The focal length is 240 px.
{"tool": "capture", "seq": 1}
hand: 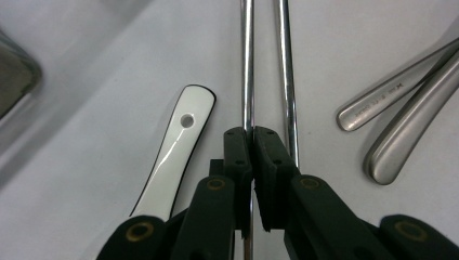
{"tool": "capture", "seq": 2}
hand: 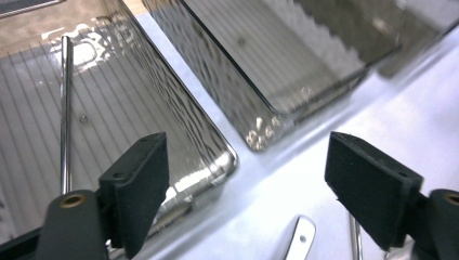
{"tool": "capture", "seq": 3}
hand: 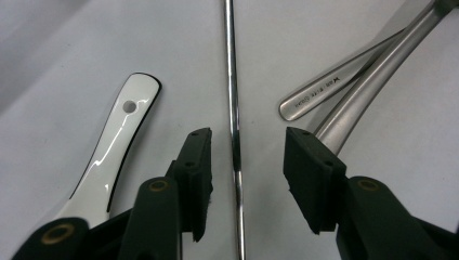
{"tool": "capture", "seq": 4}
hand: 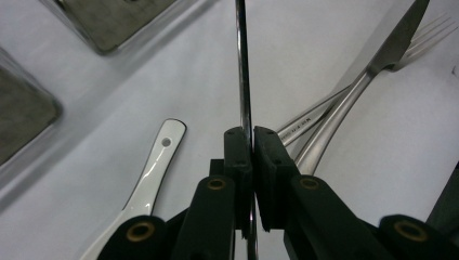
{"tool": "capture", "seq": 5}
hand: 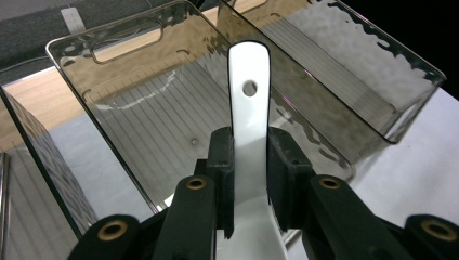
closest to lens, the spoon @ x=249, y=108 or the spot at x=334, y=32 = spoon @ x=249, y=108
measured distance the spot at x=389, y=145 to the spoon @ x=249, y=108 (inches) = 8.1
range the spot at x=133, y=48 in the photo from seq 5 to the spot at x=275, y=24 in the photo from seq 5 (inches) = 9.5
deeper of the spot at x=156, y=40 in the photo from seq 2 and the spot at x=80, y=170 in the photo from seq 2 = spot at x=156, y=40 in the photo from seq 2
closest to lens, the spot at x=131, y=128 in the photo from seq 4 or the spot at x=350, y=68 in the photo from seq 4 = spot at x=131, y=128 in the photo from seq 4
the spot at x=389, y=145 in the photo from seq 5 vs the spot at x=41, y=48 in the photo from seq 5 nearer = spot at x=389, y=145 in the photo from seq 5
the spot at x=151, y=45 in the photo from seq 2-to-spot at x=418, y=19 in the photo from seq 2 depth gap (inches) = 2.3
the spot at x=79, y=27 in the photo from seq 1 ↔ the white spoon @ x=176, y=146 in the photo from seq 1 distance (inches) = 3.2
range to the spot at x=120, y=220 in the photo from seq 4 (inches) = 6.2
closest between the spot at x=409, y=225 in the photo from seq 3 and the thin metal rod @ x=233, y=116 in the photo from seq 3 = spot at x=409, y=225 in the photo from seq 3
